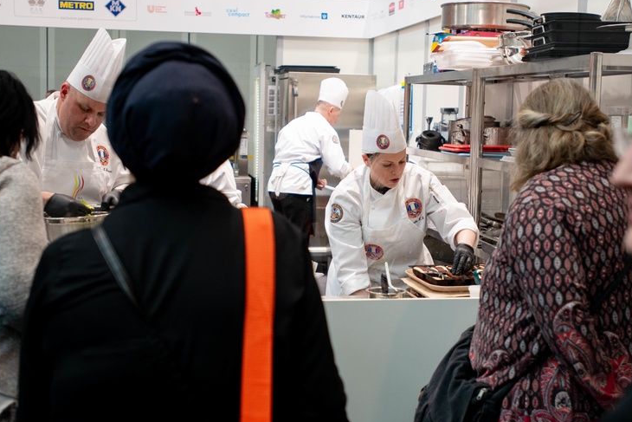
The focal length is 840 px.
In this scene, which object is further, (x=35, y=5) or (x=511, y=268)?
(x=35, y=5)

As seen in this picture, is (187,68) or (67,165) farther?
(67,165)

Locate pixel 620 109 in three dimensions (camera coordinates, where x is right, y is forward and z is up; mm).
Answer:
(1173, 3253, 390)

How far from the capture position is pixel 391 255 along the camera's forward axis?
333 cm

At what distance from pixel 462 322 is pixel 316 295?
1.42 meters

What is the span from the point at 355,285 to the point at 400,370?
0.53 m

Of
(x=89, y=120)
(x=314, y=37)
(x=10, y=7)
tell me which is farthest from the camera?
(x=314, y=37)

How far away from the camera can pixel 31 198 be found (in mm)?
1560

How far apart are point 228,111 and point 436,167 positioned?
154 inches

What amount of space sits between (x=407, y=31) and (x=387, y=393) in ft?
16.2

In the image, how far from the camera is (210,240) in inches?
45.7

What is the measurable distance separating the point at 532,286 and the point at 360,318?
0.89 m

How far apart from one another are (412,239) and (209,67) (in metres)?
2.24

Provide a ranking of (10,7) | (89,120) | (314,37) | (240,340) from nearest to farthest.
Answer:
(240,340)
(89,120)
(10,7)
(314,37)

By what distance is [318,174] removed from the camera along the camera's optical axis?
6132 millimetres

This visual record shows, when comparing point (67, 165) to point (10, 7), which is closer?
point (67, 165)

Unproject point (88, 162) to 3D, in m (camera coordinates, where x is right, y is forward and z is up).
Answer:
(-0.79, 2.91, 0.17)

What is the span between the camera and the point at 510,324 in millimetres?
1780

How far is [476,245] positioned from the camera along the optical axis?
11.2 ft

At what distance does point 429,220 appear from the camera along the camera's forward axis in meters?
3.41

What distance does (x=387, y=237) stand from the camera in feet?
10.8

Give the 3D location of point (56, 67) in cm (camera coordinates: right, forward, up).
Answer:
(-212, 688, 118)

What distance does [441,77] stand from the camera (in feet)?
14.2
